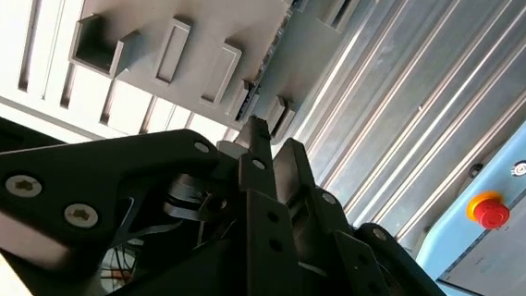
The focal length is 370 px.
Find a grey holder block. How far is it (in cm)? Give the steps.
Position in the image: (92, 54)
Edges: (74, 34), (132, 57)
Size in the image = sqrt((132 - 74)**2 + (57 - 34)**2) = 62 px
Physical size ~ 5.0 cm
Depth = focal length * physical size / size in the image = 370 * 5.0 / 62 = 29.8 cm
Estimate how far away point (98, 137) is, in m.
0.376
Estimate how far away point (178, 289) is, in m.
0.073
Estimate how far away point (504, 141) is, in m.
0.370
